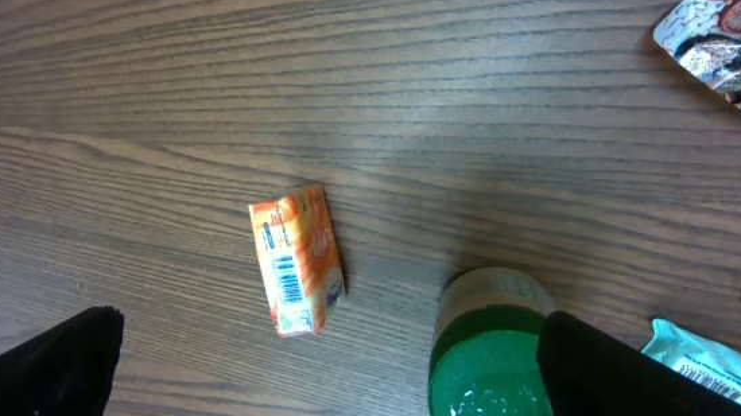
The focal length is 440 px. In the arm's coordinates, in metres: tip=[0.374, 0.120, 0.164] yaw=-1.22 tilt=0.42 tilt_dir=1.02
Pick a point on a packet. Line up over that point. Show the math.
Packet: pixel (726, 370)
Spot straight below the gripper: (409, 203)
Gap right in the picture ~ 0.151 m
Gap up in the picture ~ -0.068 m
Picture right, in the arm's axes = (cos(yaw), sin(yaw)) = (cos(-1.22), sin(-1.22)) = (0.344, -0.939)
Picture up, in the arm's axes = (-sin(yaw), cos(yaw)) = (0.939, 0.344)
Move = gap right * picture right + gap up * picture up = 0.151 * (0.344, -0.939) + (-0.068) * (0.939, 0.344) = (-0.012, -0.165) m
Goal = tip + move = (0.374, 0.120) + (-0.012, -0.165) = (0.362, -0.045) m
Distance to move = sqrt((-0.012)**2 + (-0.165)**2) = 0.165 m
Lined up already (within 0.02 m)? 0.165 >= 0.02, so no
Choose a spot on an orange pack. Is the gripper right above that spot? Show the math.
Orange pack: pixel (295, 241)
Spot straight below the gripper: (409, 203)
Gap right in the picture ~ -0.053 m
Gap up in the picture ~ -0.015 m
Picture right, in the arm's axes = (cos(yaw), sin(yaw)) = (cos(-1.22), sin(-1.22)) = (0.344, -0.939)
Picture up, in the arm's axes = (-sin(yaw), cos(yaw)) = (0.939, 0.344)
Move = gap right * picture right + gap up * picture up = -0.053 * (0.344, -0.939) + (-0.015) * (0.939, 0.344) = (-0.032, 0.045) m
Goal = tip + move = (0.374, 0.120) + (-0.032, 0.045) = (0.342, 0.165) m
Distance to move = sqrt((-0.032)**2 + 0.045**2) = 0.055 m
Lined up (within 0.02 m)? 0.055 >= 0.02, so no
